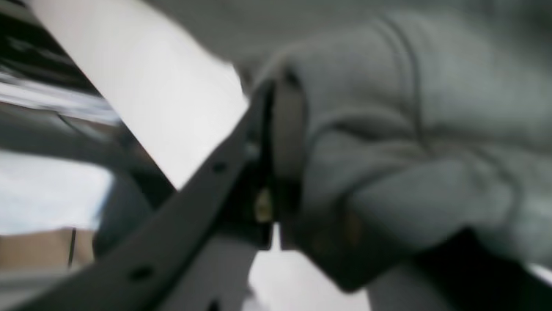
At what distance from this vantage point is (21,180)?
91.3 centimetres

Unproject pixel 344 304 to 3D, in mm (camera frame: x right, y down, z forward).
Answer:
(40, 86, 238)

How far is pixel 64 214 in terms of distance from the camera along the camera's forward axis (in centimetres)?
97.8

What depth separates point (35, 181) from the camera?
92.9 centimetres

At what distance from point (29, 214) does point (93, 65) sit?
580mm

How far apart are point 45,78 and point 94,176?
0.281m

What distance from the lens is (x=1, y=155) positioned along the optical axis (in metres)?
0.880

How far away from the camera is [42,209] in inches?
37.44

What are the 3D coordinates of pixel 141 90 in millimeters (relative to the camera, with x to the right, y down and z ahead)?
(-140, -69, 432)

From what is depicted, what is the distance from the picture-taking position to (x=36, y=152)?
36.46 inches

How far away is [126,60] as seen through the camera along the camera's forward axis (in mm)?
464

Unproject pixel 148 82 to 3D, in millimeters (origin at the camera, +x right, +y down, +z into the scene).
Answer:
(-131, -77, 426)

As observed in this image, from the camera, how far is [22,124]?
0.981 metres

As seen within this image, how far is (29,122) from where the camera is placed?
0.996 meters
